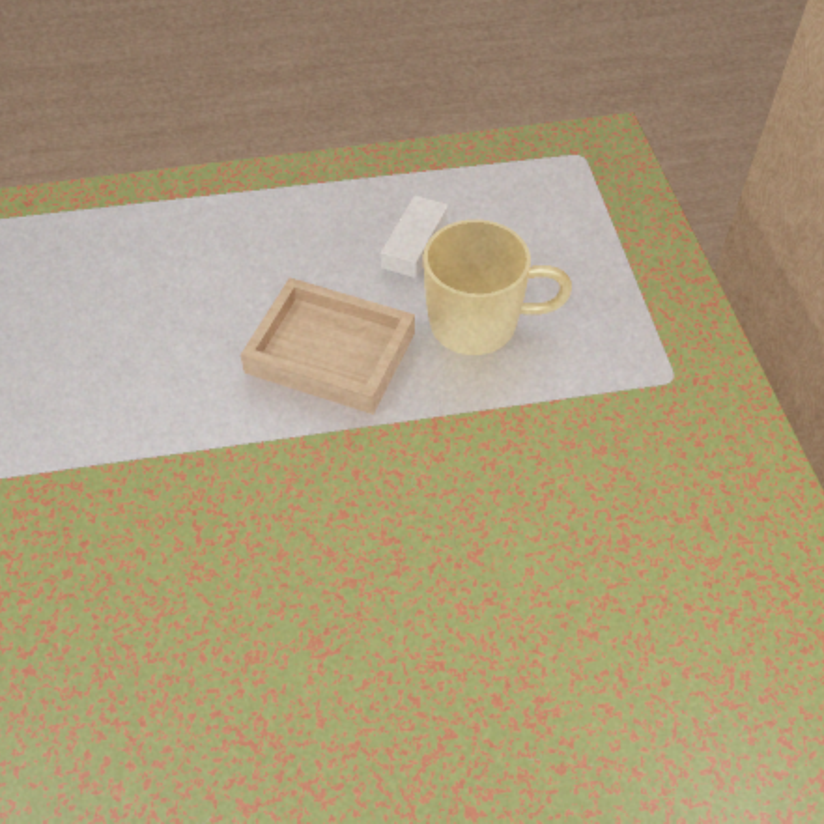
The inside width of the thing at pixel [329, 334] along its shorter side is 0.073 meters.
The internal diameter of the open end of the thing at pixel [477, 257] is 0.078 meters.
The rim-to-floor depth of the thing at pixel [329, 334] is 0.015 meters.
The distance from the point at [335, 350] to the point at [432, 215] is 0.167 meters.
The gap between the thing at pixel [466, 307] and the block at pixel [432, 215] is 0.030 meters.
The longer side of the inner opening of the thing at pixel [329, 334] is 0.097 meters.
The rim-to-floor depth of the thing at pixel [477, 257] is 0.074 meters.
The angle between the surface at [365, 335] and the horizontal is 0°.
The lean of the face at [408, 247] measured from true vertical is 90°.
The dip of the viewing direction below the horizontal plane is 55°.
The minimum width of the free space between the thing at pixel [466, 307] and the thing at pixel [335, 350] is 0.011 meters.
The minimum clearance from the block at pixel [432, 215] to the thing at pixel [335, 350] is 0.058 meters.
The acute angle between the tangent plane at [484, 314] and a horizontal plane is 88°.
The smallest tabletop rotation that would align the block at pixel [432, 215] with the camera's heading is 23°.
